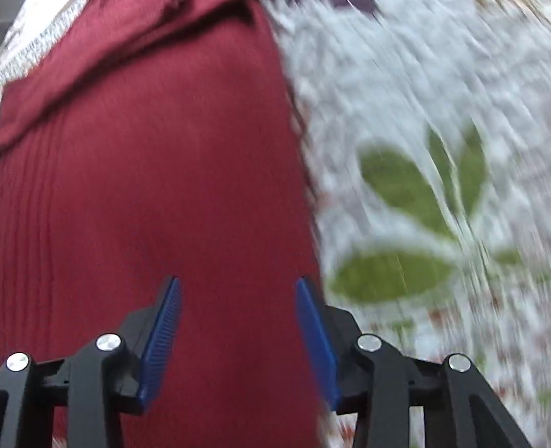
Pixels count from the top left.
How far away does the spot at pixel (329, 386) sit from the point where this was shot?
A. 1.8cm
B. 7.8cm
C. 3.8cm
B. 7.8cm
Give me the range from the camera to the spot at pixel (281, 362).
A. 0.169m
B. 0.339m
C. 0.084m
A. 0.169m
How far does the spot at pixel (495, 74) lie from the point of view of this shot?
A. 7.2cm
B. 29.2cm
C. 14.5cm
C. 14.5cm
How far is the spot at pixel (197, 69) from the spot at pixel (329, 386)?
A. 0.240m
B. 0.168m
A. 0.240m
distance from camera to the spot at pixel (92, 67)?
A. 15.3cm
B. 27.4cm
B. 27.4cm
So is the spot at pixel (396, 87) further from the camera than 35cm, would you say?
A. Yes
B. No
B. No
